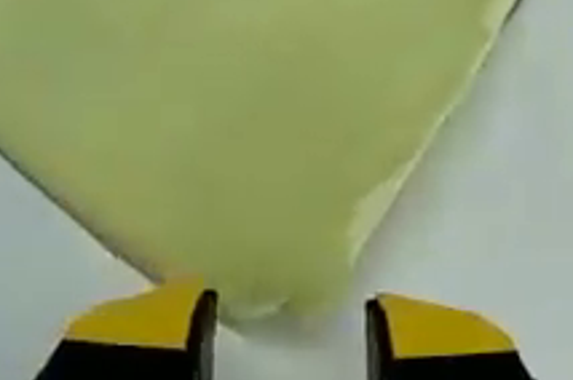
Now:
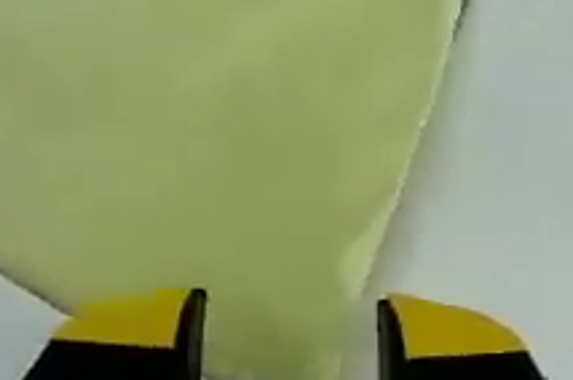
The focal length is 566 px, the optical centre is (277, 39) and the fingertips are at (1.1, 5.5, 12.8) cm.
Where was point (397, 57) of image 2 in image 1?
[433, 45]
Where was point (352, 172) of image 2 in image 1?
[369, 143]
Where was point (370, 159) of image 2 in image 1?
[389, 135]
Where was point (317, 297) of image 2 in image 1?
[321, 250]
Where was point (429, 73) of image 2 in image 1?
[463, 68]
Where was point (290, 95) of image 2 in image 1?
[328, 50]
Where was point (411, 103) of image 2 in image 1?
[439, 92]
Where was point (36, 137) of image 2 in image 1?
[61, 27]
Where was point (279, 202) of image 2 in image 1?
[298, 150]
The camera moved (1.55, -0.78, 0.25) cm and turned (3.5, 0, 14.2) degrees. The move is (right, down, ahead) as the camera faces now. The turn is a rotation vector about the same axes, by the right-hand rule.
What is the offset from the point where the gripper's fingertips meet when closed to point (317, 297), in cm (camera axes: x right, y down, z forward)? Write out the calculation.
Same point in image 1: (321, 250)
Lens distortion: large, but it mostly cancels out here
With the camera's turn undone = (321, 250) rotated by (-3.5, 0, -14.2) degrees = (378, 272)
Shift in x = 378 - 317 = 61 px
Pixels from centre = 378 - 277 = 101 px
Depth = (focal length · move right - pixels from centre · move ahead) / shift = (566 · 1.55 - 101 · 0.25) / 61 = (877.3 - 25.25) / 61 = 852.05 / 61 = 14.0 cm
Right of the camera ≈ 1.1 cm
Down from the camera ≈ 6.9 cm
Offset = (right, down, depth) - fingertips = (1.1, 6.9, 14.0) - (1.1, 5.5, 12.8) = (0.0, 1.4, 1.2) cm
If I closed now, would that point be between the fingertips? maybe
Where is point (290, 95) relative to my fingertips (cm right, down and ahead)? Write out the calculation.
Same point in image 1: (328, 50)
Lens distortion: small
With the camera's turn undone = (328, 50) rotated by (-3.5, 0, -14.2) degrees = (334, 71)
Shift in x = 334 - 290 = 44 px
Pixels from centre = 334 - 277 = 57 px
Depth = (focal length · move right - pixels from centre · move ahead) / shift = (566 · 1.55 - 57 · 0.25) / 44 = (877.3 - 14.25) / 44 = 863.05 / 44 = 19.6 cm
Right of the camera = (x - centre x) · depth / focal length = (290 - 277) · 19.6 / 566 = 0.5 cm
Down from the camera = (y - centre y) · depth / focal length = (95 - 39) · 19.6 / 566 = 1.9 cm
Offset = (right, down, depth) - fingertips = (0.5, 1.9, 19.6) - (1.1, 5.5, 12.8) = (-0.6, -3.6, 6.8) cm
If I closed now, would that point be between the fingertips? no
